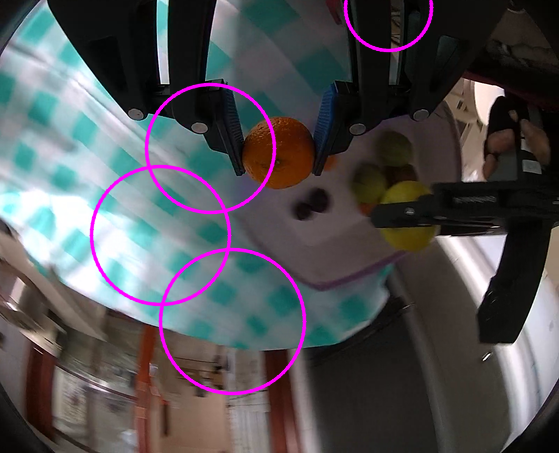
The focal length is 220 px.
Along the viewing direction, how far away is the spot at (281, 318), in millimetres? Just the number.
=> 413
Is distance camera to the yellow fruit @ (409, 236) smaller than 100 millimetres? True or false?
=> False.
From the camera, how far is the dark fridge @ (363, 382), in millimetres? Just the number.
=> 571
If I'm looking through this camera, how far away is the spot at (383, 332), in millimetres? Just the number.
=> 574
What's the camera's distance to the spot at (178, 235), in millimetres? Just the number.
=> 421
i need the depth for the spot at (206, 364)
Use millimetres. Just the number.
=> 3742
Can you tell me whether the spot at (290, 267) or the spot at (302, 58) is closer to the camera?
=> spot at (302, 58)
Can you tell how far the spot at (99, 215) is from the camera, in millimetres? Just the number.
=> 333
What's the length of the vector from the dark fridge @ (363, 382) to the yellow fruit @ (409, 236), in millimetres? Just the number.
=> 730
